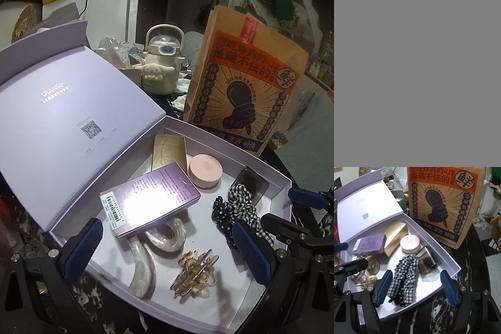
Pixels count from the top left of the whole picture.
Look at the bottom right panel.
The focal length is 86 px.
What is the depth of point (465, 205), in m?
0.124
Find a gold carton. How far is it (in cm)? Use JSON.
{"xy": [396, 235], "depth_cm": 20.8}
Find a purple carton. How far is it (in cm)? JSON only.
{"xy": [369, 243], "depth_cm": 17.5}
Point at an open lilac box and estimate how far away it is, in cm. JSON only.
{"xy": [454, 268], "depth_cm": 14.0}
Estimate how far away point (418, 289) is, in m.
0.162
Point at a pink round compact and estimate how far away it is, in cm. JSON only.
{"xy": [410, 243], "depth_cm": 20.7}
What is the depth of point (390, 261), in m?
0.206
